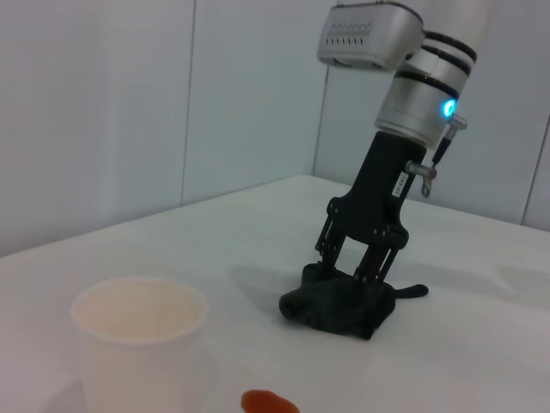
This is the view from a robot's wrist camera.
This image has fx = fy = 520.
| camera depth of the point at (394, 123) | 43.3 cm. |
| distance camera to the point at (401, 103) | 43.0 cm. |
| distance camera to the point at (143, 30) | 59.9 cm. |
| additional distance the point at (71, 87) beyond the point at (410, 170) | 10.0 cm. |
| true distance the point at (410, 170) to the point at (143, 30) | 34.9 cm. |
